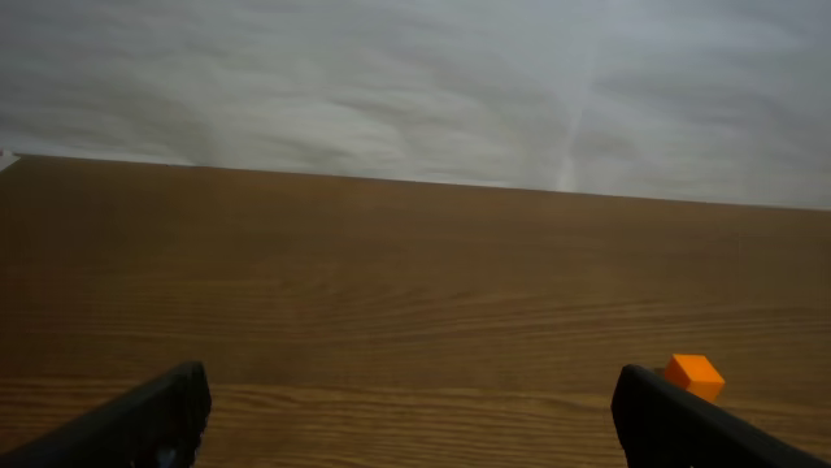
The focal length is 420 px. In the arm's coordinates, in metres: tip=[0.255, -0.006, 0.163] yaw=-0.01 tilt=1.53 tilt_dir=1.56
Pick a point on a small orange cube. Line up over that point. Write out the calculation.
Small orange cube: at (691, 372)
Where the gripper would land: below the image
Gap right in the image ≈ 0.215 m
Gap up in the image ≈ 0.169 m
Image right, in the arm's axes = (cos(yaw), sin(yaw)) = (cos(-0.01), sin(-0.01)) = (1.000, -0.010)
Image up, in the arm's axes = (-sin(yaw), cos(yaw)) = (0.010, 1.000)
Move = gap right × image right + gap up × image up = 0.215 × (1.000, -0.010) + 0.169 × (0.010, 1.000) = (0.217, 0.167) m
New position = tip + move = (0.255, -0.006) + (0.217, 0.167) = (0.472, 0.161) m
Distance to move = √(0.217² + 0.167²) = 0.274 m
Lined up to begin with (within 0.02 m)? 0.274 ≥ 0.02, so no
